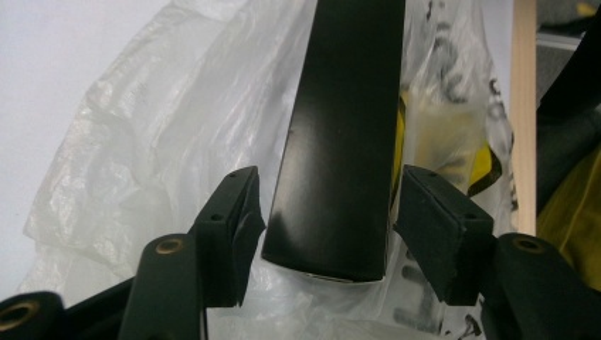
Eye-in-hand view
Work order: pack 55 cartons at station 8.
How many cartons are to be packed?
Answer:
55 cartons
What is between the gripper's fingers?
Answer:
A long rectangular box is between the fingers.
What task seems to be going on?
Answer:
Picking up an item
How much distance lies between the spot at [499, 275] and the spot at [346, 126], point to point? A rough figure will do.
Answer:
87 mm
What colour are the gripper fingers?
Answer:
Black
